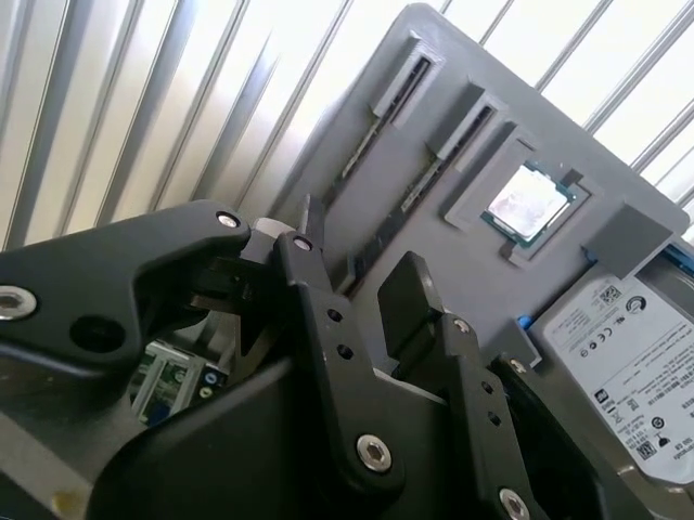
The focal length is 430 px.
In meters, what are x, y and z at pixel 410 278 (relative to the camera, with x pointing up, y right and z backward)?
(-0.007, 0.022, -0.146)

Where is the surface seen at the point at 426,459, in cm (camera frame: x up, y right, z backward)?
(-3.5, 1.4, -7.4)

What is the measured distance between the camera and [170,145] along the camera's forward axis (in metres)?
0.220

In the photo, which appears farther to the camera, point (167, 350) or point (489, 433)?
point (167, 350)

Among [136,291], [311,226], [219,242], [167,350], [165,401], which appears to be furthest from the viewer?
[167,350]

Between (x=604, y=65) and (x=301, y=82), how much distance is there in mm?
149

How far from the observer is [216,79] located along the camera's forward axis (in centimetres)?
20.6

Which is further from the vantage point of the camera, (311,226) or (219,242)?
(311,226)

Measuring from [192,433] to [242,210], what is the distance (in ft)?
0.621

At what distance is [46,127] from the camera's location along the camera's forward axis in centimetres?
21.3

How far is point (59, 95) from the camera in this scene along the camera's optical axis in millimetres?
206

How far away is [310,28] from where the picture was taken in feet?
0.645

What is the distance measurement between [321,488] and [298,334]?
31 mm

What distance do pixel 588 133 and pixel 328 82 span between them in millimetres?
136

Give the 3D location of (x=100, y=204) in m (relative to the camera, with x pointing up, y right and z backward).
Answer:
(0.030, -0.135, -0.233)

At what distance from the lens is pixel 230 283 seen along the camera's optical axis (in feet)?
0.344

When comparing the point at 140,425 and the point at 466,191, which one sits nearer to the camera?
the point at 140,425

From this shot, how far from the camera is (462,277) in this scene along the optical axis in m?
0.258

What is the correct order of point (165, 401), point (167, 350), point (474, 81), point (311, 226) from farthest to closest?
point (167, 350), point (165, 401), point (474, 81), point (311, 226)

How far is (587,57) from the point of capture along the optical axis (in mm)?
207

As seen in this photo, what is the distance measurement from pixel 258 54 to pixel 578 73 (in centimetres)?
15.7

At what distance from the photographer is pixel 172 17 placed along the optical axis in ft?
0.631

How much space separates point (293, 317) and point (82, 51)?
0.188 meters
